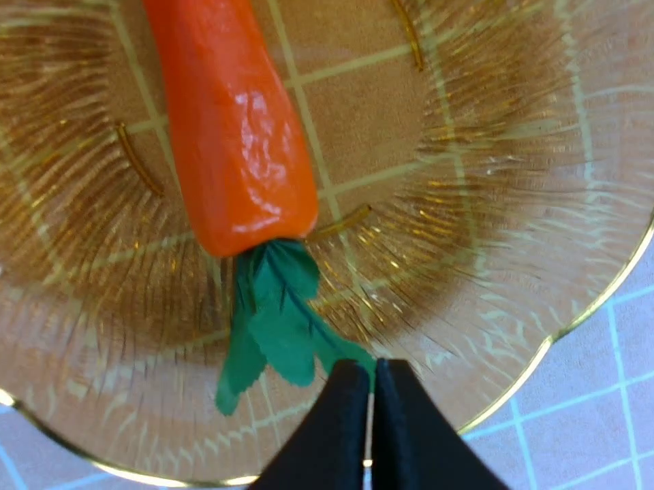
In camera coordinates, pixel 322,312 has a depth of 0.224 m.
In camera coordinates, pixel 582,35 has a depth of 0.194 m.
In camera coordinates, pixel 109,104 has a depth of 0.197 m.
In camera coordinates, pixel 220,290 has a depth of 0.218 m.
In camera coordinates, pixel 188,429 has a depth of 0.229 m.
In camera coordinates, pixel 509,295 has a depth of 0.222 m.
